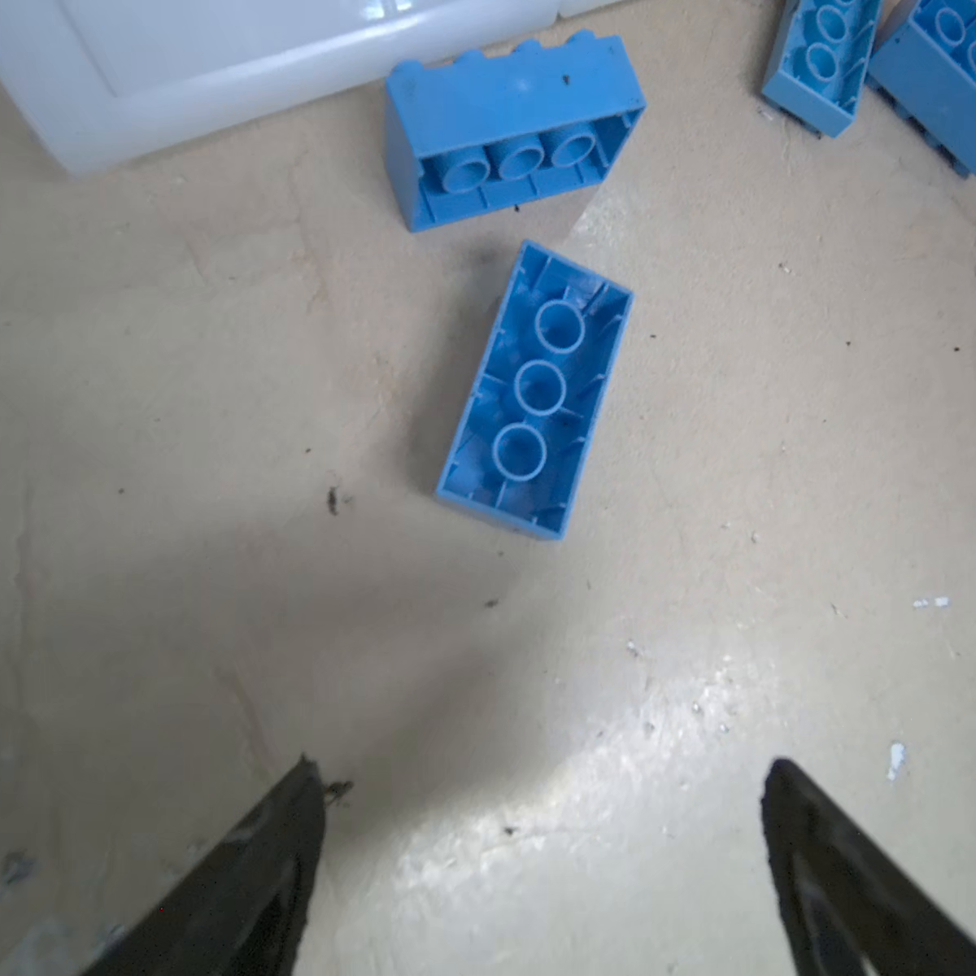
Which direction, right or left, should a viewer glance to move from the blue lego seen at <505, 130> over to the blue brick seen at <956, 72> in this picture? Right
To close the gap between the blue lego seen at <505, 130> and the blue brick seen at <956, 72> by moving only the blue lego seen at <505, 130>, which way should the arm slide it in the image, right or left? Right
